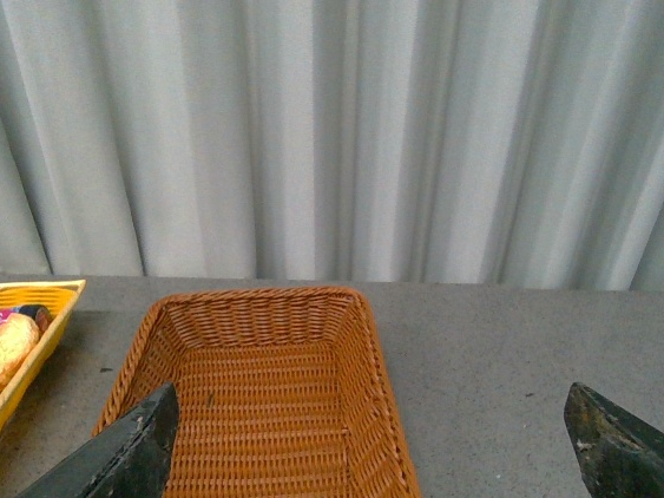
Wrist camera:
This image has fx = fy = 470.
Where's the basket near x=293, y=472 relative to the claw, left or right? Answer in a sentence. It's left for the basket near x=293, y=472.
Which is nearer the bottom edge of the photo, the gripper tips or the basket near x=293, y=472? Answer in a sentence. The basket near x=293, y=472 is nearer the bottom of the photo than the gripper tips.
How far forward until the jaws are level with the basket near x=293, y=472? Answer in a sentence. That'd be 18.8 cm.
